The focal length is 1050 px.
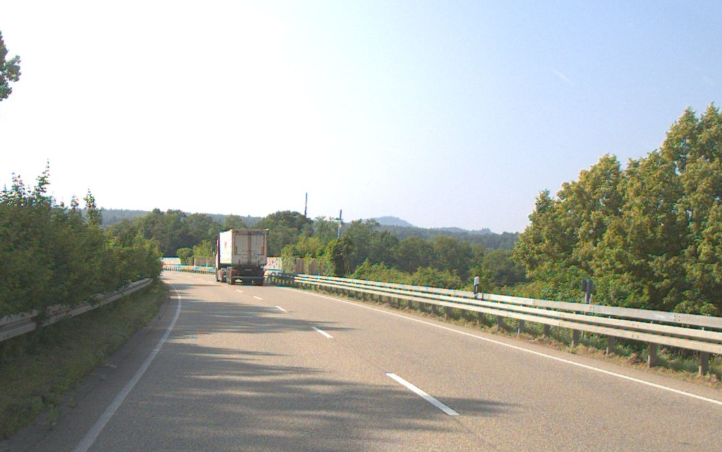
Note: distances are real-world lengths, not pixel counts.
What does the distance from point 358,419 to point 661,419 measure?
3243mm

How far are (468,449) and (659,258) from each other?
118 ft

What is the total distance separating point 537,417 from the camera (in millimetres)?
11231

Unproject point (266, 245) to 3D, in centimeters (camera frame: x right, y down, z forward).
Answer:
(-649, 129, 7261)

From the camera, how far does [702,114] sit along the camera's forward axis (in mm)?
46851

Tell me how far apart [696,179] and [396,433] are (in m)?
37.4

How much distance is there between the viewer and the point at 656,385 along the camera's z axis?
48.4ft

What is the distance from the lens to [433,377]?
1494cm

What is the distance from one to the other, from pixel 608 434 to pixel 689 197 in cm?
3661

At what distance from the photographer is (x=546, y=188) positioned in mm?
62769

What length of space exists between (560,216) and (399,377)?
49.9 m

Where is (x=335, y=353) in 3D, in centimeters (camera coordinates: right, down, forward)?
(-45, 215, 1860)

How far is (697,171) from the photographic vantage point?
44.7 m

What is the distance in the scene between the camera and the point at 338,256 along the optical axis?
76609 millimetres

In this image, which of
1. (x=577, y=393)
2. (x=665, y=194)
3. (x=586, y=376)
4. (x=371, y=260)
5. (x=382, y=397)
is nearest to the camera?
(x=382, y=397)

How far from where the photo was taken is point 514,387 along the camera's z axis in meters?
14.0

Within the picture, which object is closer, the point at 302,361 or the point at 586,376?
the point at 586,376

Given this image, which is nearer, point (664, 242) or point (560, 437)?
point (560, 437)

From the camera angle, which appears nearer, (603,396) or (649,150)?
(603,396)

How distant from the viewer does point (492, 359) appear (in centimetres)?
1844

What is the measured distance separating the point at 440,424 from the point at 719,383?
648 cm

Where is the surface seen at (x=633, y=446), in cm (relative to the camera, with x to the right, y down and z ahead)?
(241, 186, 949)

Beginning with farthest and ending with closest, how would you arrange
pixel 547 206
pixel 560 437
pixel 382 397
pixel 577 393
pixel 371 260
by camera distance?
pixel 371 260, pixel 547 206, pixel 577 393, pixel 382 397, pixel 560 437
